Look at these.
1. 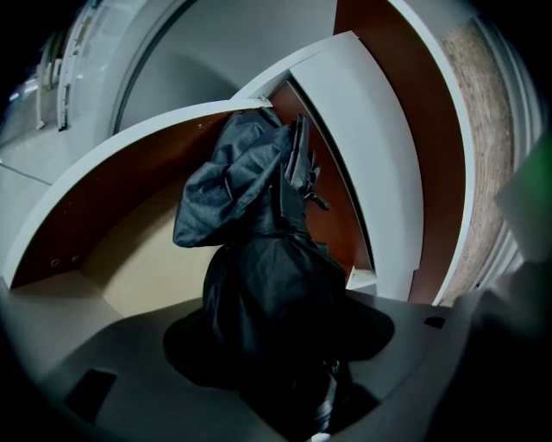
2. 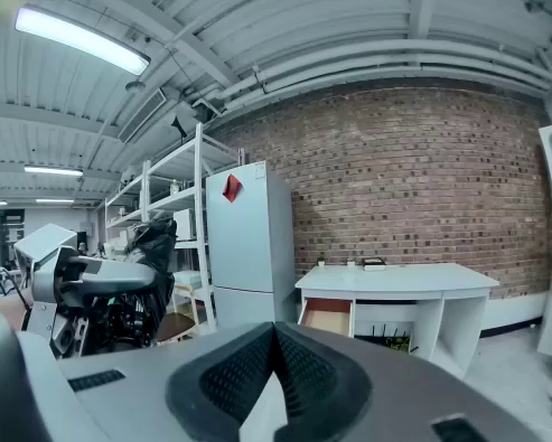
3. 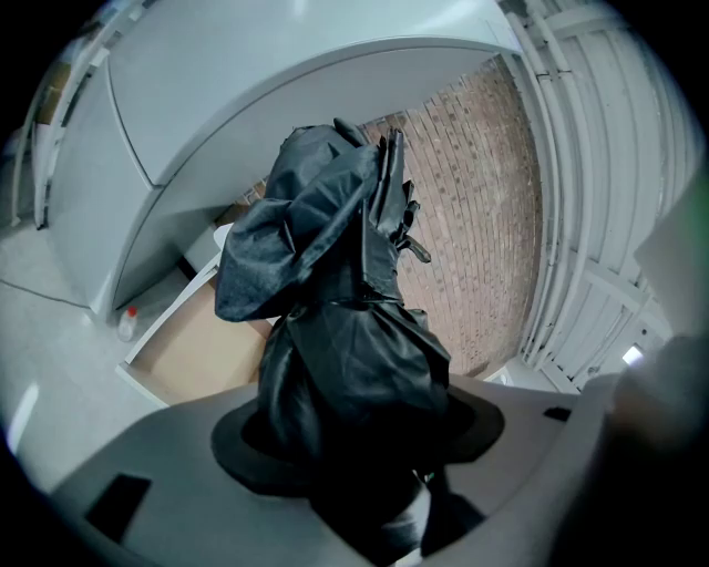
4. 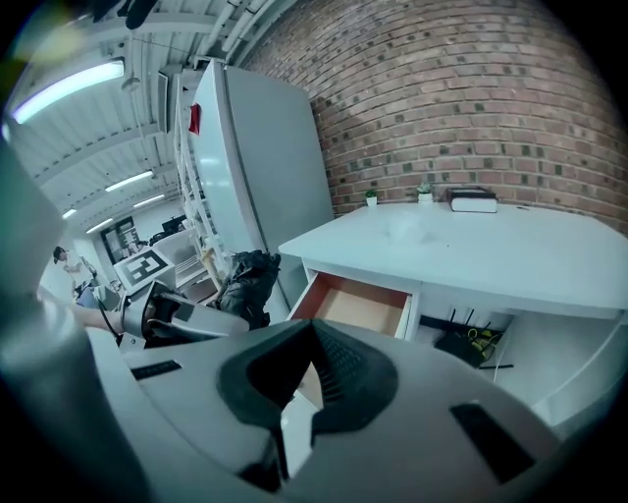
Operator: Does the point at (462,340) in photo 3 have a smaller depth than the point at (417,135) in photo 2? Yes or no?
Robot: no
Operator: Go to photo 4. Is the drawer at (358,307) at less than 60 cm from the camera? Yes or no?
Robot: yes
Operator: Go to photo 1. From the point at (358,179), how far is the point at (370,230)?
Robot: roughly 6.5 cm
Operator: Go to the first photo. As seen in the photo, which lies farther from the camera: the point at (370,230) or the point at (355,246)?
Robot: the point at (355,246)
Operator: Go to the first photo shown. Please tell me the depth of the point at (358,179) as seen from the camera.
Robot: roughly 11.7 cm
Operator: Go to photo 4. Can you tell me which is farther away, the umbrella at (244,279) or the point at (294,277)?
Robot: the point at (294,277)
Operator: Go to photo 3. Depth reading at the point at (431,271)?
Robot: roughly 105.4 cm
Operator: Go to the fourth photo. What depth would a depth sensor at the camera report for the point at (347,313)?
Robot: roughly 44.8 cm
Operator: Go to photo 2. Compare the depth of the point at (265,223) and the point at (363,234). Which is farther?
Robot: the point at (363,234)
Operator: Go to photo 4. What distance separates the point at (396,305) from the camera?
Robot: roughly 38.1 cm
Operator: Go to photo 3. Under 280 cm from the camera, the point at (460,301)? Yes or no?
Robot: yes
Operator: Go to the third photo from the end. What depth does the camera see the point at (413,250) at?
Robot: roughly 117.8 cm
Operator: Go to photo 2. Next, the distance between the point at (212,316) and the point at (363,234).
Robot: roughly 144.7 cm
